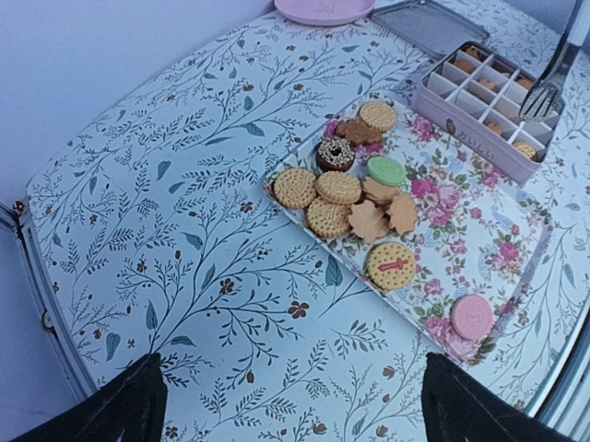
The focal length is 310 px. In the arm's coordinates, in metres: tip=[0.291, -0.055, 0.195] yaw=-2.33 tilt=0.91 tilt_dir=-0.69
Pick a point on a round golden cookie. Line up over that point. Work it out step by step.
Round golden cookie: at (392, 261)
Where the gripper would land: (312, 366)
Error right in the image ≈ 0.080 m
Error up in the image ≈ 0.096 m
Image right, in the arm's axes = (cos(yaw), sin(yaw)) = (cos(-2.33), sin(-2.33)) = (-0.688, -0.725)
Image up, in the arm's axes = (-sin(yaw), cos(yaw)) = (0.725, -0.688)
Move = error right * image right + error up * image up = 0.080 * (-0.688, -0.725) + 0.096 * (0.725, -0.688) = (0.015, -0.124) m
New position = tip + move = (0.291, -0.055) + (0.015, -0.124) = (0.306, -0.179) m
Distance to move = sqrt(0.015^2 + (-0.124)^2) = 0.125 m
Lined up already (within 0.02 m)? 0.125 >= 0.02, so no
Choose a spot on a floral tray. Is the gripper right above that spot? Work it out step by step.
Floral tray: at (480, 248)
Where the gripper would land: (312, 366)
Error right in the image ≈ 0.183 m
Error up in the image ≈ 0.105 m
Image right, in the arm's axes = (cos(yaw), sin(yaw)) = (cos(-2.33), sin(-2.33)) = (-0.688, -0.725)
Image up, in the arm's axes = (-sin(yaw), cos(yaw)) = (0.725, -0.688)
Move = error right * image right + error up * image up = 0.183 * (-0.688, -0.725) + 0.105 * (0.725, -0.688) = (-0.050, -0.205) m
New position = tip + move = (0.291, -0.055) + (-0.050, -0.205) = (0.241, -0.260) m
Distance to move = sqrt((-0.050)^2 + (-0.205)^2) = 0.211 m
Lined up (within 0.02 m)? 0.211 >= 0.02, so no
